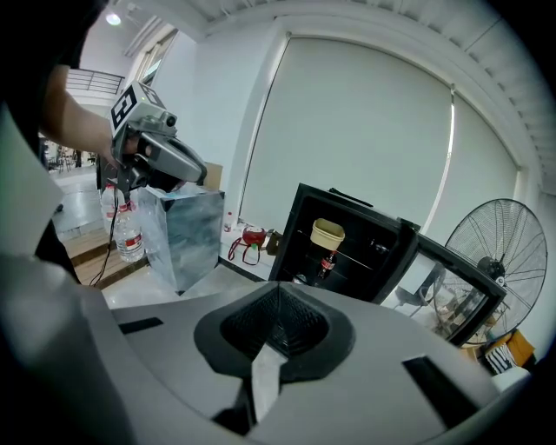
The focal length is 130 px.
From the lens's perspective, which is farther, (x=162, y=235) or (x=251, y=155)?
(x=251, y=155)

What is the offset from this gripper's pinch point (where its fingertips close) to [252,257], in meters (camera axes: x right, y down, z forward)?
(-0.237, 0.300, 1.053)

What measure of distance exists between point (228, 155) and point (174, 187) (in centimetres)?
99.1

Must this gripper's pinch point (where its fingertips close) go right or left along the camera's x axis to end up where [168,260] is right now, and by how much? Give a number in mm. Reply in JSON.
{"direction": "left", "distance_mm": 756}

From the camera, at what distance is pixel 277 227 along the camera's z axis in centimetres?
129.1

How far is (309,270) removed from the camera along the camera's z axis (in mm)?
646

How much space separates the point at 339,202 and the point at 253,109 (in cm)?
115.2

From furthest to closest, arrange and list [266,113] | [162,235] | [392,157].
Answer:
[266,113] > [392,157] > [162,235]

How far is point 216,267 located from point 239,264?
0.276 m

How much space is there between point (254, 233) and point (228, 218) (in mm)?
291

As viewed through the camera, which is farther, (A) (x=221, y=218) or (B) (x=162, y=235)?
(A) (x=221, y=218)

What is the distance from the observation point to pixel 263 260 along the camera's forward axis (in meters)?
1.147

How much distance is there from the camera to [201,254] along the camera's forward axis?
39.43 inches

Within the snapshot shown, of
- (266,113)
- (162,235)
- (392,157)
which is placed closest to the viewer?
(162,235)

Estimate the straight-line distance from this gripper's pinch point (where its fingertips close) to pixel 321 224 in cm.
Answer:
50.0

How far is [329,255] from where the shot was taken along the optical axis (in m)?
0.565

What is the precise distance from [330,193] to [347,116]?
3.293 feet

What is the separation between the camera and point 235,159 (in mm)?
1030

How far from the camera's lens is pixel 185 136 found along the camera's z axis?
1.065m

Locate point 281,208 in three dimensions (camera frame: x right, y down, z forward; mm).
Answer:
(19, -105, 1233)

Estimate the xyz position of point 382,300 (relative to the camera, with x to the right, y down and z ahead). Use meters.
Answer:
(0.294, 0.231, 0.279)

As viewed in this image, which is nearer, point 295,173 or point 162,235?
point 162,235

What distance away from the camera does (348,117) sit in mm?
867

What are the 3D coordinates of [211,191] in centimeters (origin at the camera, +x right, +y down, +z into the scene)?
(-53.6, -21.9, 96.2)

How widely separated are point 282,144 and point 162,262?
54.16 inches

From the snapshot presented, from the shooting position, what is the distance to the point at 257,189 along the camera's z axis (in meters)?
1.254

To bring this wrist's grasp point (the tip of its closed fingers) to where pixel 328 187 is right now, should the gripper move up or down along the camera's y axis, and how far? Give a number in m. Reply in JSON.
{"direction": "up", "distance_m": 0.328}
